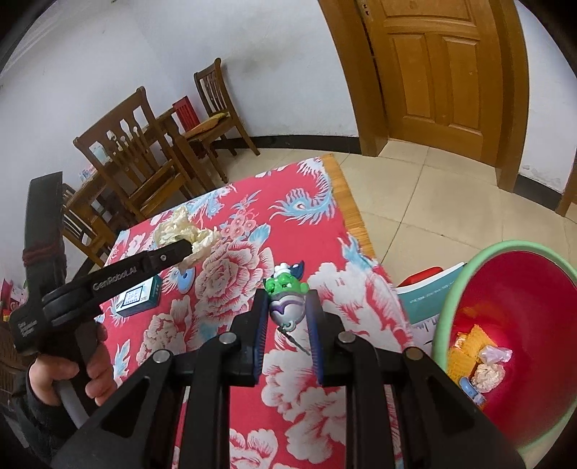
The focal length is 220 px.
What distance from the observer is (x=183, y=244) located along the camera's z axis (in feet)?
0.61

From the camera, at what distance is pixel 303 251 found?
0.24 metres

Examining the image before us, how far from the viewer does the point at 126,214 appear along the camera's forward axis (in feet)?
3.78

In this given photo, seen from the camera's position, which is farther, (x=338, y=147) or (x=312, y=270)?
(x=338, y=147)

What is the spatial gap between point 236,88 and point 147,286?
1737 mm

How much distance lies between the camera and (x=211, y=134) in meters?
1.42

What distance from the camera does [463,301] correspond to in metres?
0.18

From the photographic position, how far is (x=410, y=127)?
44.42 inches

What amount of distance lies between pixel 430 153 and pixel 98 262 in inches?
90.38

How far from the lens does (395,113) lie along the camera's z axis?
1.14 m

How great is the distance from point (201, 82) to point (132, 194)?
1.27 meters

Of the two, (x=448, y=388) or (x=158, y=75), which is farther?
(x=158, y=75)

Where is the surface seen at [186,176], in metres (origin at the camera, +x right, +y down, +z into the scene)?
(-0.548, -0.343, 1.099)

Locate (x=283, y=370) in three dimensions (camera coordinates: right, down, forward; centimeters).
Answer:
(-0.2, 11.0, 16.4)

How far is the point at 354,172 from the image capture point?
1212 millimetres

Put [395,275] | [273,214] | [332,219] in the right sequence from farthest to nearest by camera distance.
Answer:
[395,275]
[273,214]
[332,219]

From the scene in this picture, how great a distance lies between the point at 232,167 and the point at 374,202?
1.28 meters
